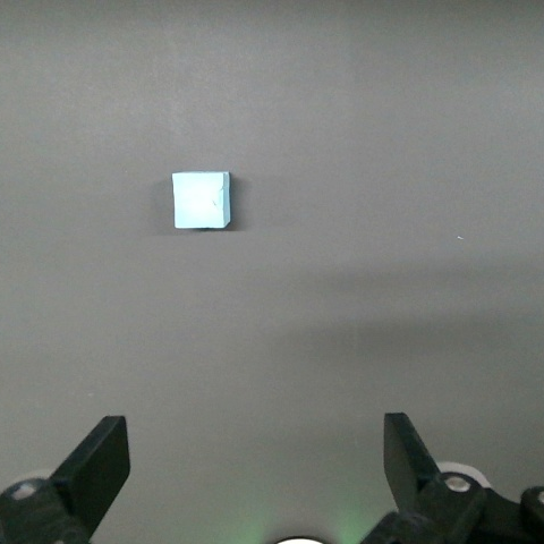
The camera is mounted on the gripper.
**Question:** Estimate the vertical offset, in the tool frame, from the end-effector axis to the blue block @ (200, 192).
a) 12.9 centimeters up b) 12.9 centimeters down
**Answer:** a

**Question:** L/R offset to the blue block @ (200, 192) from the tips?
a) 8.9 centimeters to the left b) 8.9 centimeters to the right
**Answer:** a

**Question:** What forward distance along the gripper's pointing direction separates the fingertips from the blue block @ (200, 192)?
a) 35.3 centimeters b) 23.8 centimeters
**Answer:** a

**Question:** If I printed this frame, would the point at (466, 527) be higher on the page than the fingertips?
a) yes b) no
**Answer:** b

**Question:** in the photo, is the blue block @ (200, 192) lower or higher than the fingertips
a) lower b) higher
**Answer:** b

